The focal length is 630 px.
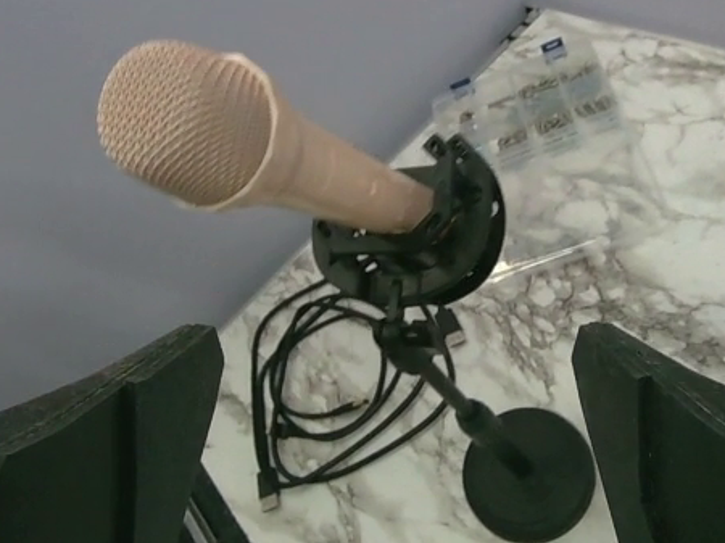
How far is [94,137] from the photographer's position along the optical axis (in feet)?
2.099

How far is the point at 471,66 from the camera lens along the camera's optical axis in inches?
34.27

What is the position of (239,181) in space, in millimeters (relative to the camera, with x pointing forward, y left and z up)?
(190, 36, 27)

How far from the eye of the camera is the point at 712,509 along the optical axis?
0.079m

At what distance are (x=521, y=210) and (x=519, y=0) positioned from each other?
37.6cm

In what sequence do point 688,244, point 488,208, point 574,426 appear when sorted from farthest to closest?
point 688,244 → point 574,426 → point 488,208

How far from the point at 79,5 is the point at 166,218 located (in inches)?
9.08

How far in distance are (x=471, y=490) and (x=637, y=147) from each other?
0.388 metres

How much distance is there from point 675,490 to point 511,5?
2.909ft

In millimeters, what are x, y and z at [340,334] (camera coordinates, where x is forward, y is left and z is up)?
(690, 22, -67)

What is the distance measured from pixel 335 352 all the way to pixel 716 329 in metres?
0.371

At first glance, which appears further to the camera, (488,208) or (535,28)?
(535,28)

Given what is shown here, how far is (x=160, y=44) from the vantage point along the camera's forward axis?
0.580ft

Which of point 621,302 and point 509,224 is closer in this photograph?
point 621,302

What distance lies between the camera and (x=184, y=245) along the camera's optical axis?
2.462 feet

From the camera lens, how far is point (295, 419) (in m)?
0.659

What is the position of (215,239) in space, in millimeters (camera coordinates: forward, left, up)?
(768, 173, 39)

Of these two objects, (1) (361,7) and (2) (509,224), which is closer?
(2) (509,224)

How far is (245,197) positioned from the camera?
0.643 ft

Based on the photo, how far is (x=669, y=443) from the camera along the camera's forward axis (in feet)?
0.304

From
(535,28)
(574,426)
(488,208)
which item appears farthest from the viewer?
(535,28)

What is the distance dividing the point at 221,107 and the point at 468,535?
0.446 m

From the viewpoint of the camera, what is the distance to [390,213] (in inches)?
11.20
